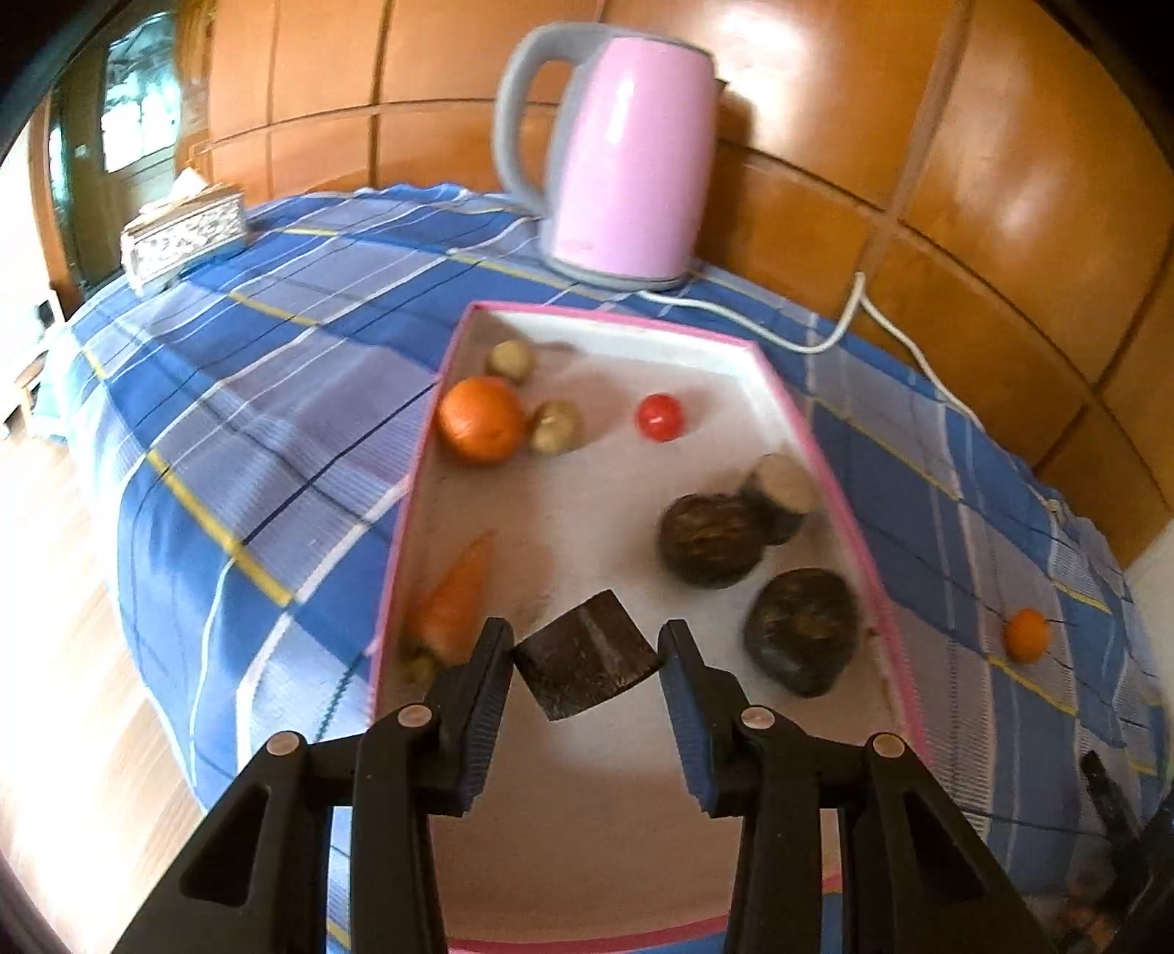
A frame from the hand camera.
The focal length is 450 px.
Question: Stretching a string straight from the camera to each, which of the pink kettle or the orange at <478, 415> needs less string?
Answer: The orange.

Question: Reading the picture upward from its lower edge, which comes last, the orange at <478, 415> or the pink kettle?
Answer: The pink kettle.

